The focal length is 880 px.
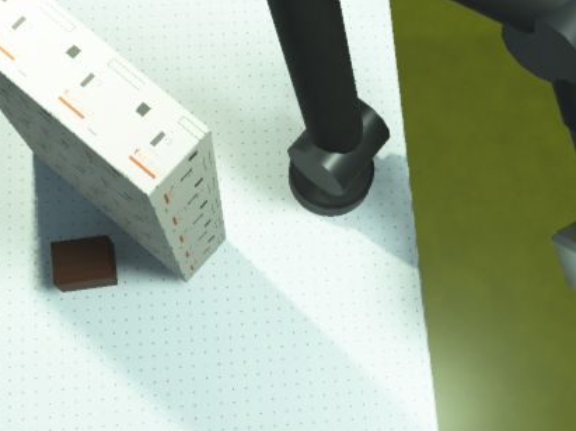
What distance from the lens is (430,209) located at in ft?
5.901

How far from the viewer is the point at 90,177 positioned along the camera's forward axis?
665 mm

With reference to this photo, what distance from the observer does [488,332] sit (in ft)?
5.708

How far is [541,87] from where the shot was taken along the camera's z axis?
187.4 cm

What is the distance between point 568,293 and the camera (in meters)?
1.765

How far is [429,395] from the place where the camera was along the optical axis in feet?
2.624

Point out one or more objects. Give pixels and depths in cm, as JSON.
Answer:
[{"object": "box", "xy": [83, 108], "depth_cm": 53.9}, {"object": "block", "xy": [83, 263], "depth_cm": 78.0}]

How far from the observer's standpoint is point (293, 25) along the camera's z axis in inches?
22.12

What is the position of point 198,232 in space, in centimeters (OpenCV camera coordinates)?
(-7.2, 1.4, 71.0)

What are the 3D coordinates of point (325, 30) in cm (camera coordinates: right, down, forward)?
(2.5, -12.0, 57.2)

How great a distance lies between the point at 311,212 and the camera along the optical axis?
2.734ft
